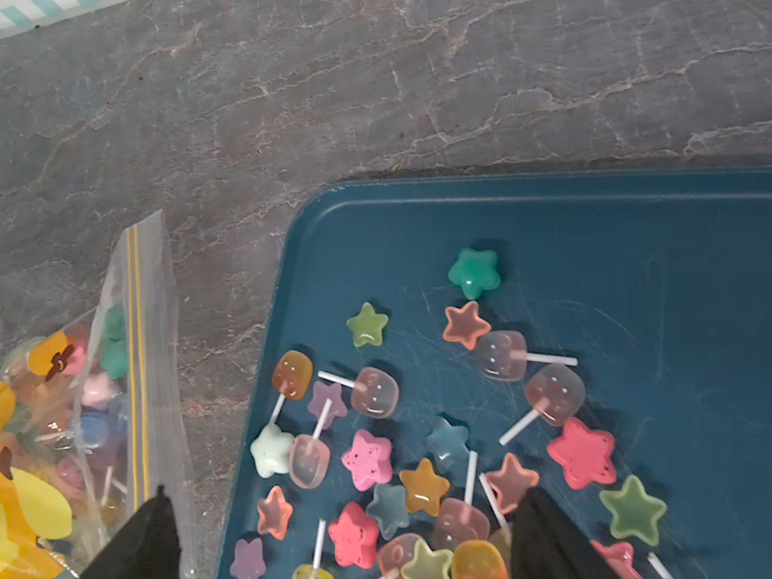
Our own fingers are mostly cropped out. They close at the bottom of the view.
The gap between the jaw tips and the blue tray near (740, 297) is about 20.1 centimeters.
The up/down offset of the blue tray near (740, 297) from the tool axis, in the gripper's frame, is 2.0 centimeters down.
